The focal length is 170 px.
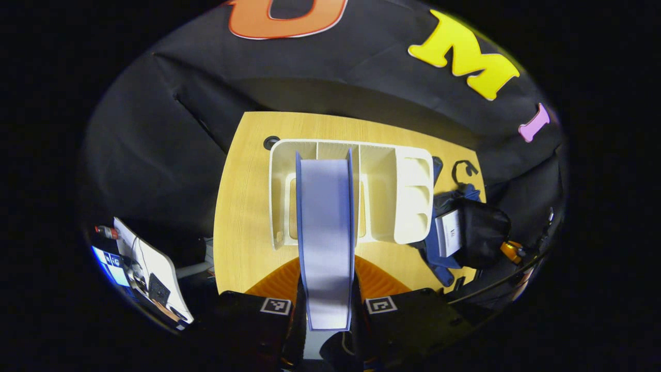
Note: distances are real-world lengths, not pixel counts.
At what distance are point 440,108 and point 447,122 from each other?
95 mm

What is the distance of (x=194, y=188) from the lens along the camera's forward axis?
617 mm

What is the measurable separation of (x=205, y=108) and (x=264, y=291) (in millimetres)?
676

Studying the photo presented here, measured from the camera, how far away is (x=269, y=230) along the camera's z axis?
0.388 m

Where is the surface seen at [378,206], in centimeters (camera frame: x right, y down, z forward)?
(12.4, 5.4, 39.9)

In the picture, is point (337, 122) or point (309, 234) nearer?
point (309, 234)

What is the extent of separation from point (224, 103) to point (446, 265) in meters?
1.024

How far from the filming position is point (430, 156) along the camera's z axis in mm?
319

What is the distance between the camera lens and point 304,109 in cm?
49.7

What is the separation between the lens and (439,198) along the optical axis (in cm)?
45.4

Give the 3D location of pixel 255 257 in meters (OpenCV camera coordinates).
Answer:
(-0.192, 0.205, 0.360)

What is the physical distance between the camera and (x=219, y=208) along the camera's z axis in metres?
0.374

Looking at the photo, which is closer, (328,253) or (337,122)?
(328,253)

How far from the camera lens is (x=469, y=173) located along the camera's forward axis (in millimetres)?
572

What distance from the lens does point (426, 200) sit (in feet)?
1.057

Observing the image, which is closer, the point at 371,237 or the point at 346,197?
the point at 346,197

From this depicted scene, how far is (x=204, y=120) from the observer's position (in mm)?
474

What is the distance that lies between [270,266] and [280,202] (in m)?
0.200

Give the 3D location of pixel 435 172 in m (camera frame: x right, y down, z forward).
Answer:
(0.397, -0.067, 0.520)

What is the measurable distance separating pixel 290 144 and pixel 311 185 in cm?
20.1

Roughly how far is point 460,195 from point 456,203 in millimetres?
36

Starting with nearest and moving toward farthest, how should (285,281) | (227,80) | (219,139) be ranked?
(285,281) < (227,80) < (219,139)

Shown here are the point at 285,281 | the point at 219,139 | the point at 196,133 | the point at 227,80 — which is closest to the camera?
the point at 285,281
